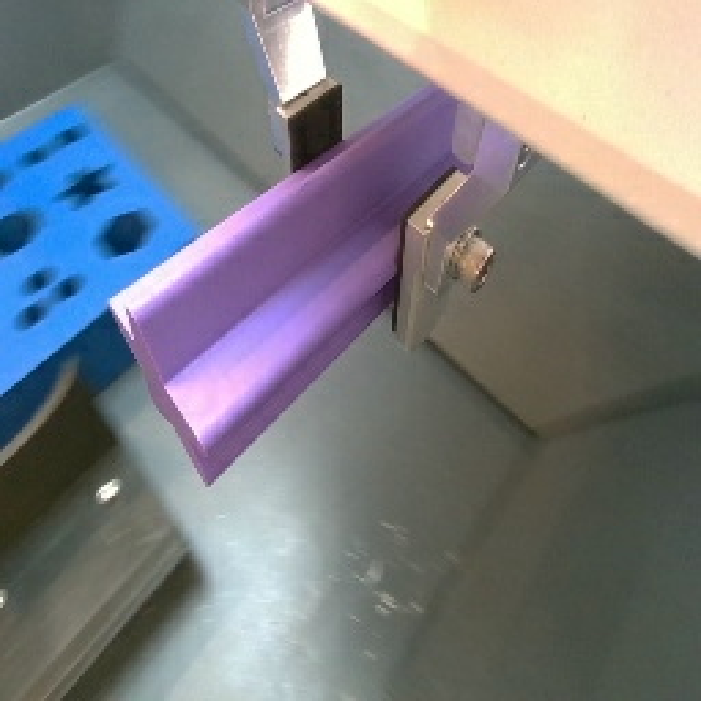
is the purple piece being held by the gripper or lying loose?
held by the gripper
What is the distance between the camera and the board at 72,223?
Around 35.1 centimeters.
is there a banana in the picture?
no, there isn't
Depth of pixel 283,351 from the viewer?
10.3 centimeters from the camera.
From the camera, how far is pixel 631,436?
Pixel 631,436 sits about 25.0 centimeters away.
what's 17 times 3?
it's 51
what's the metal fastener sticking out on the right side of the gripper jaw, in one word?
bolt
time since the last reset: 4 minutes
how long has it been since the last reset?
4 minutes
